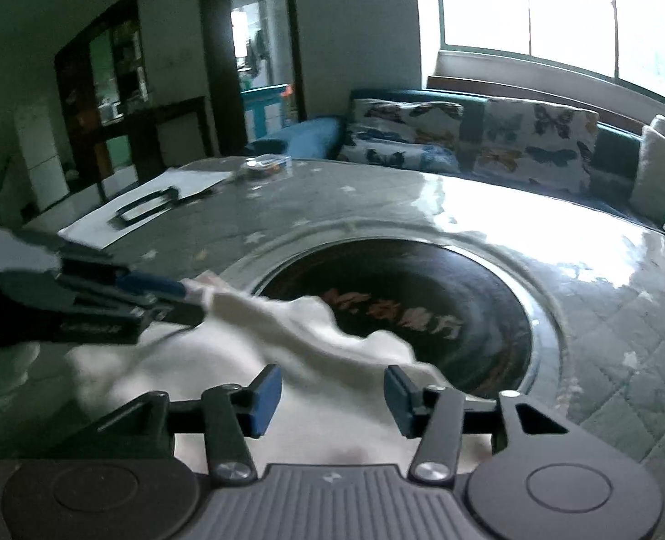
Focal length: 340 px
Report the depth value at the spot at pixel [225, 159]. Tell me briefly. Roughly 0.71 m from the viewpoint.
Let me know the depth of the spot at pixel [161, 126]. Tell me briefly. I'd say 2.61 m.
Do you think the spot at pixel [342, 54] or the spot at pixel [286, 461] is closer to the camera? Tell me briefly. Pretty sure it's the spot at pixel [286, 461].
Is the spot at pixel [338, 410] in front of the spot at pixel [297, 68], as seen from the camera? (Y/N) Y
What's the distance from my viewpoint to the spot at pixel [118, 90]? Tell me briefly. The depth is 2.72 m.
